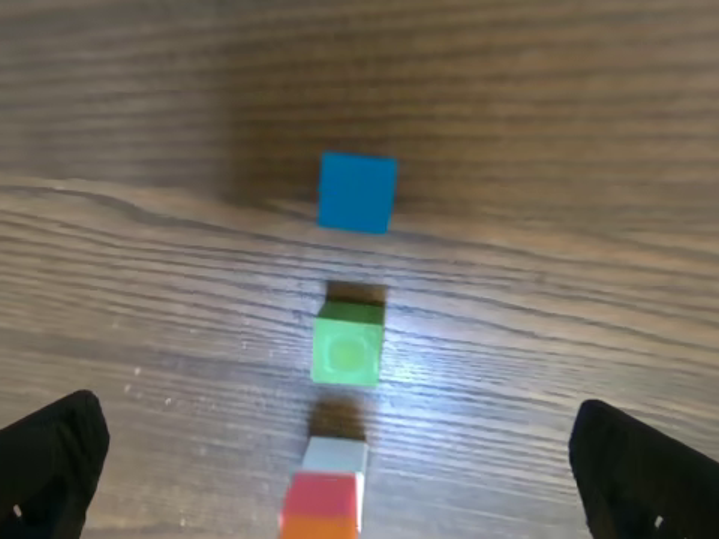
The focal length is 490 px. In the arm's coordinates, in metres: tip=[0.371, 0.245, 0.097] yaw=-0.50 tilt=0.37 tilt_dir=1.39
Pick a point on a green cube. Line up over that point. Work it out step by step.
Green cube: pixel (348, 348)
Spot straight below the gripper: (365, 324)
Error right in the image ≈ -0.006 m
Error up in the image ≈ -0.009 m
Image right, in the arm's axes = (cos(yaw), sin(yaw)) = (cos(-0.50), sin(-0.50)) = (0.878, -0.479)
Image up, in the arm's axes = (-sin(yaw), cos(yaw)) = (0.479, 0.878)
Move = error right × image right + error up × image up = -0.006 × (0.878, -0.479) + (-0.009) × (0.479, 0.878) = (-0.010, -0.005) m
Goal = tip + move = (0.371, 0.245) + (-0.010, -0.005) = (0.361, 0.240) m
Distance to move = √((-0.010)² + (-0.005)²) = 0.011 m
Already lined up (within 0.02 m)? 0.011 < 0.02, so yes
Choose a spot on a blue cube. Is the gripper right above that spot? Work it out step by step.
Blue cube: pixel (355, 190)
Spot straight below the gripper: (365, 324)
Error right in the image ≈ -0.005 m
Error up in the image ≈ 0.049 m
Image right, in the arm's axes = (cos(yaw), sin(yaw)) = (cos(-0.50), sin(-0.50)) = (0.878, -0.479)
Image up, in the arm's axes = (-sin(yaw), cos(yaw)) = (0.479, 0.878)
Move = error right × image right + error up × image up = -0.005 × (0.878, -0.479) + 0.049 × (0.479, 0.878) = (0.019, 0.045) m
Goal = tip + move = (0.371, 0.245) + (0.019, 0.045) = (0.390, 0.290) m
Distance to move = √(0.019² + 0.045²) = 0.049 m
Lined up (within 0.02 m)? 0.049 ≥ 0.02, so no
